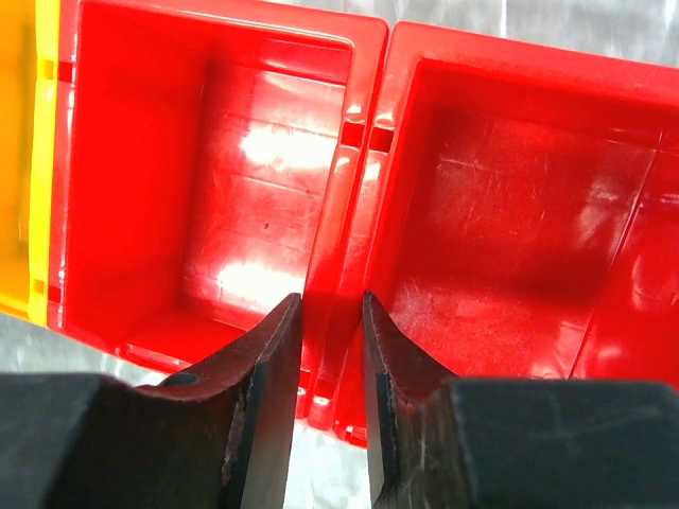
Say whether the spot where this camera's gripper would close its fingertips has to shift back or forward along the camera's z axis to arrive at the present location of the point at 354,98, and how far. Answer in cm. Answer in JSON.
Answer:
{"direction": "back", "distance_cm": 1.9}

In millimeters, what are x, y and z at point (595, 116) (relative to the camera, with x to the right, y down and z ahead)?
(87, -48, 146)

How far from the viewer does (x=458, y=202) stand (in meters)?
0.19

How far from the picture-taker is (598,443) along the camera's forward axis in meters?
0.03

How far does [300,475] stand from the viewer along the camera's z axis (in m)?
0.25

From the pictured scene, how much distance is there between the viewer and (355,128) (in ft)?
0.43

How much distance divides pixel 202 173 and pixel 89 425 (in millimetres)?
201

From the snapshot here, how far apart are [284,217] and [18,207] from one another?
0.578ft

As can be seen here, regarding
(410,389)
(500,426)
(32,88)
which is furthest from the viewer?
(32,88)

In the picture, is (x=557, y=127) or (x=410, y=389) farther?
(x=557, y=127)

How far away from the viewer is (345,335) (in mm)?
147

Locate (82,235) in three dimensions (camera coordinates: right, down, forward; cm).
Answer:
(-11.1, -0.7, 17.2)

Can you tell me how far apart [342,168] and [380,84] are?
0.03 metres

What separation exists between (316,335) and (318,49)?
3.93 inches

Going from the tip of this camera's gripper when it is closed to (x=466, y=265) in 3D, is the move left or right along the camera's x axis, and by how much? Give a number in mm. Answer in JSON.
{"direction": "right", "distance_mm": 61}

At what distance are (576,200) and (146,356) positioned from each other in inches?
8.05

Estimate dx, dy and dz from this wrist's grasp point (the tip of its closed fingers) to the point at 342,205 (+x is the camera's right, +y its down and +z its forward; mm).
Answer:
(3, -34, -11)

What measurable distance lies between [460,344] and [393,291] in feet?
0.14

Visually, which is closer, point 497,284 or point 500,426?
point 500,426

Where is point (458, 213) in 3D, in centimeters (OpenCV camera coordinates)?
(5.1, -1.8, 19.2)

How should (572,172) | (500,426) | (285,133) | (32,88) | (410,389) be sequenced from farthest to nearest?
(32,88)
(285,133)
(572,172)
(410,389)
(500,426)

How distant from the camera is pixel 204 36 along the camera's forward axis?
16.2cm

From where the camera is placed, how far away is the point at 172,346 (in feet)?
0.64

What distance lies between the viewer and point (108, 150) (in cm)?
17.2

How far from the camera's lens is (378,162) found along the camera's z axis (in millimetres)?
134

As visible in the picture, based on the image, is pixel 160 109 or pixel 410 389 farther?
pixel 160 109

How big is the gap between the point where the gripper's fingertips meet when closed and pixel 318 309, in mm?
6
